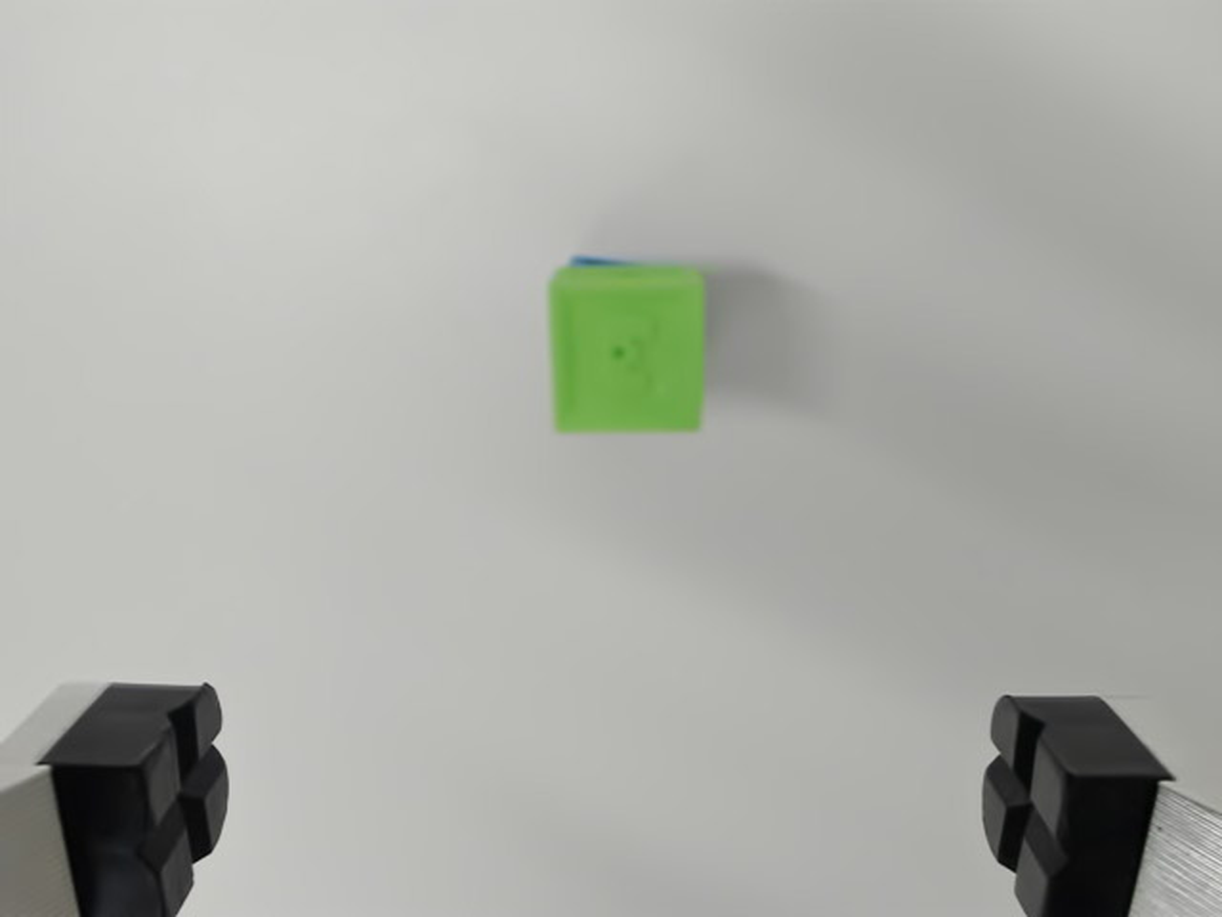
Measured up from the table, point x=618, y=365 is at 10.5 cm.
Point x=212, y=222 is 0.0 cm above the table.
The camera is 44.9 cm above the table.
